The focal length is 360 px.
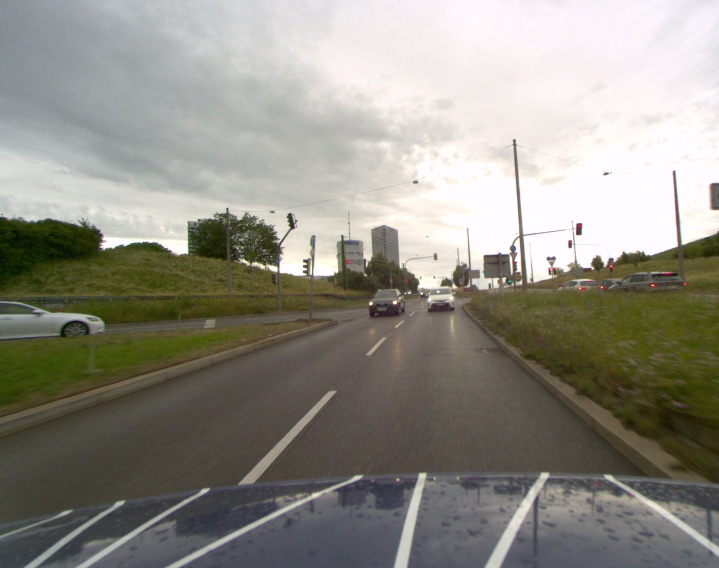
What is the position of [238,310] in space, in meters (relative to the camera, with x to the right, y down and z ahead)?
(-8.36, 1.97, 28.16)

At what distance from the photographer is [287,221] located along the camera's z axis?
24.5 metres

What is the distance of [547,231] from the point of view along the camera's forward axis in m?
28.4

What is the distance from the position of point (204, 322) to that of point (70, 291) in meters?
22.0

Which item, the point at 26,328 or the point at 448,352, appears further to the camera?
the point at 26,328

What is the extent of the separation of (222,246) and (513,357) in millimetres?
66114

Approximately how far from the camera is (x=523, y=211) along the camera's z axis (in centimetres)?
2516

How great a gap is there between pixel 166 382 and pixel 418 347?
228 inches

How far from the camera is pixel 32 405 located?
611 centimetres

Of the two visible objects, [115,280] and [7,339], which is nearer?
[7,339]

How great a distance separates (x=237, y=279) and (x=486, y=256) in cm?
4167

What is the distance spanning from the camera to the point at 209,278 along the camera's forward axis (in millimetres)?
50994

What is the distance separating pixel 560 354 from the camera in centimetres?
573

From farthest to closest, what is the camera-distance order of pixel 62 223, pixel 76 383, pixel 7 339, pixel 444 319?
pixel 62 223 → pixel 444 319 → pixel 7 339 → pixel 76 383

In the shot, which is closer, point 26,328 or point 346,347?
point 346,347

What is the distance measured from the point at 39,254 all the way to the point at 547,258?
53863 mm

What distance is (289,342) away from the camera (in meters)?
12.7

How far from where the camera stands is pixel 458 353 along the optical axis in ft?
28.5

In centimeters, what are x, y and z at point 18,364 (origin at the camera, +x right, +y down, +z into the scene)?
(-700, 171, 904)

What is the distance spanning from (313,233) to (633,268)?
265 ft

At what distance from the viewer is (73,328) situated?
1460cm

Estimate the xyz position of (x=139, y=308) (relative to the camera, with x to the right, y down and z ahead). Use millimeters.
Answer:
(-13201, 1551, 25265)

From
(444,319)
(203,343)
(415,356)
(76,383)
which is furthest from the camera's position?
(444,319)
